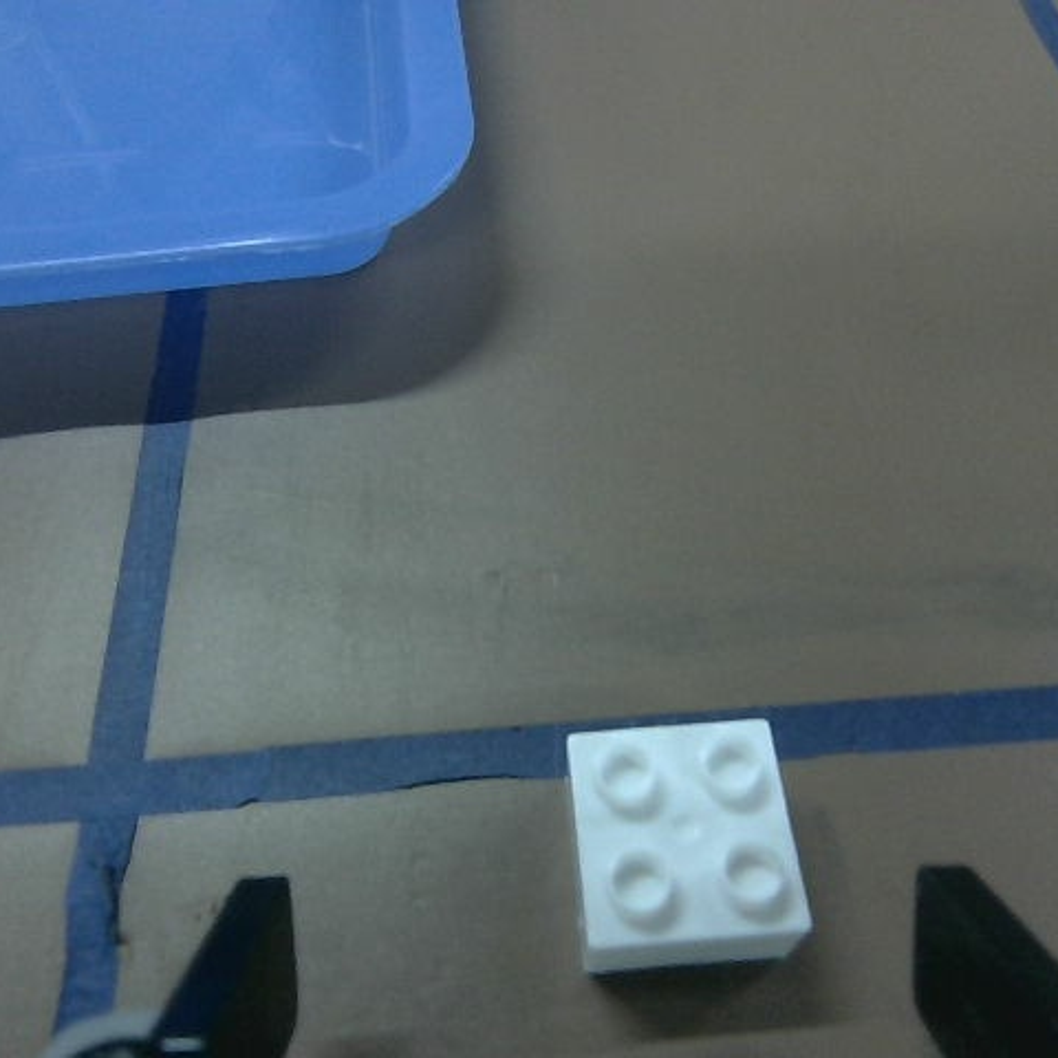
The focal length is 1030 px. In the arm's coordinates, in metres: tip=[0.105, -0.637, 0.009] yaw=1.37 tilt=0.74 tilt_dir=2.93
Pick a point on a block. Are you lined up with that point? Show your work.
Block: at (686, 854)
Spot straight below the gripper: (597, 898)
Error right in the picture: about 0.013 m
Error up in the picture: about 0.003 m
Picture right, in the arm's axes = (cos(yaw), sin(yaw)) = (cos(1.37), sin(1.37)) = (0.199, 0.980)
Picture up, in the arm's axes = (-sin(yaw), cos(yaw)) = (-0.980, 0.199)
Move = error right * picture right + error up * picture up = 0.013 * (0.199, 0.980) + 0.003 * (-0.980, 0.199) = (0.000, 0.013) m
Target = tip + move = (0.105, -0.637) + (0.000, 0.013) = (0.105, -0.624) m
Length of the move = sqrt(0.000^2 + 0.013^2) = 0.013 m
Lined up (within 0.02 m)? 0.013 < 0.02, so yes
